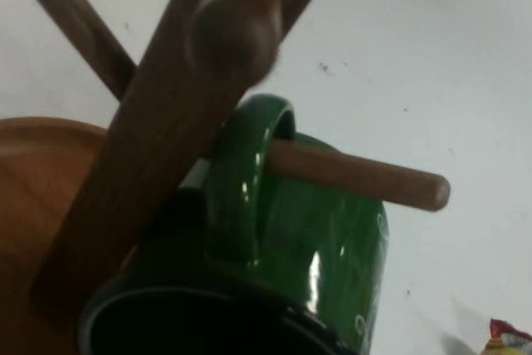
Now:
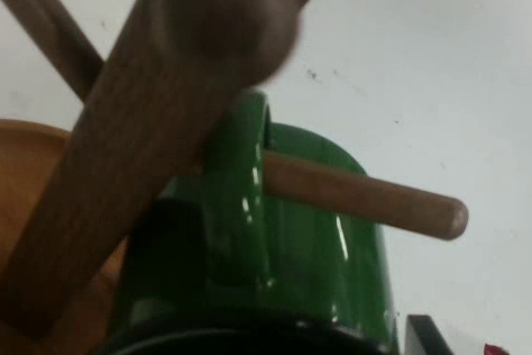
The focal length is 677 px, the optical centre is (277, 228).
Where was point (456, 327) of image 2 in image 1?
[464, 303]
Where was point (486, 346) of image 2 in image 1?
[492, 321]
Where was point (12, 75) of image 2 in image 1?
[46, 77]
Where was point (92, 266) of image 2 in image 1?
[126, 245]
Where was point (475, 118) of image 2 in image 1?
[482, 104]
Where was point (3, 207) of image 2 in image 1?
[43, 197]
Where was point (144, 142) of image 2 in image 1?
[171, 134]
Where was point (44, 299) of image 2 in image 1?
[84, 276]
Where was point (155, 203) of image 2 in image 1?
[181, 187]
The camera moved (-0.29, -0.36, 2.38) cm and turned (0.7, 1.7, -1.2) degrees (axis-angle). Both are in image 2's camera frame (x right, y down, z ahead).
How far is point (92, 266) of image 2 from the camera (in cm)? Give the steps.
Match in image 1: (126, 245)
Lens distortion: small
Corrected for the turn = (126, 245) rotated by (-0.7, -1.7, 1.2) degrees = (104, 250)
Shift in y = 250 - 266 = -16 px
Pixels from centre = 250 - 228 = 22 px
Depth = (focal length * move down - pixels from centre * move ahead) / shift = (677 * (-0.36) - 22 * 2.38) / (-16) = (-243.72 - 52.36) / (-16) = -296.08 / (-16) = 18.5 cm
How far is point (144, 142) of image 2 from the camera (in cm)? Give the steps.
Match in image 1: (171, 134)
Lens distortion: small
Corrected for the turn = (171, 134) rotated by (-0.7, -1.7, 1.2) degrees = (152, 140)
Shift in x = 152 - 144 = 8 px, too small to triangulate
Estimated depth: about 13.8 cm
